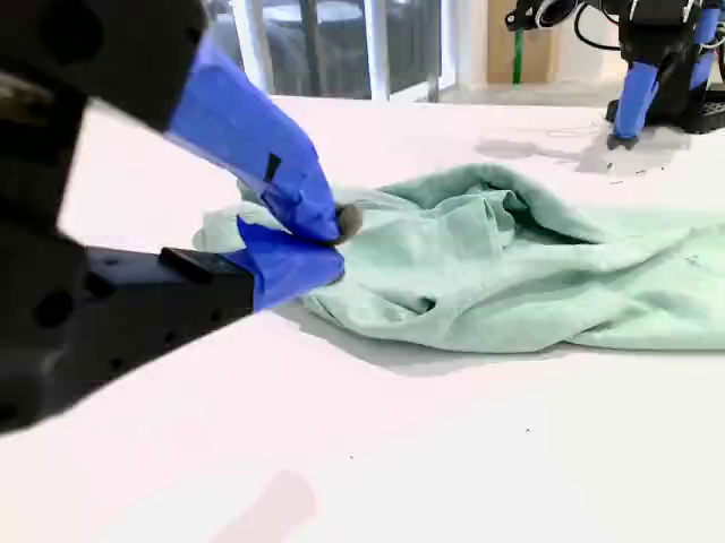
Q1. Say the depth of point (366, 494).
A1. 13.8 cm.

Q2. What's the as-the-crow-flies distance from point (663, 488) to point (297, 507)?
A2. 10.0 cm.

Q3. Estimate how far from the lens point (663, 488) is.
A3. 13.8 cm.

